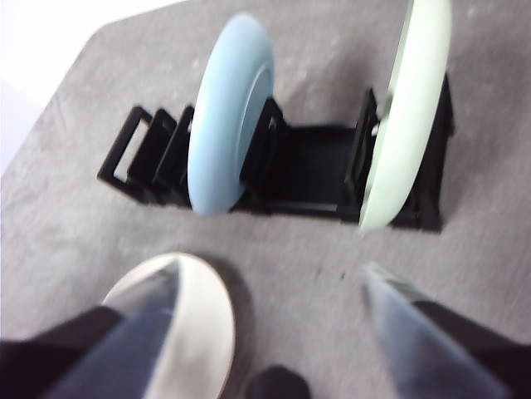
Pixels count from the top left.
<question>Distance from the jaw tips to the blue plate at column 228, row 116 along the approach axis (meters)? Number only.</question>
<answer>0.178</answer>
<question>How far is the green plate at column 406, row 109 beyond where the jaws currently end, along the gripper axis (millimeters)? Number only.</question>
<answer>97</answer>
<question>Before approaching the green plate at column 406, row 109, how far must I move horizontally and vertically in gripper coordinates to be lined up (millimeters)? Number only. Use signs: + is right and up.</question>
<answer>75, 43</answer>
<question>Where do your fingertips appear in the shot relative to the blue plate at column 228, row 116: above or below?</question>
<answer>below</answer>
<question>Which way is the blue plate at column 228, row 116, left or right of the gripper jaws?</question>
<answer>left</answer>
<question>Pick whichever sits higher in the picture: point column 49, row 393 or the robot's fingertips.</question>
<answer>the robot's fingertips</answer>
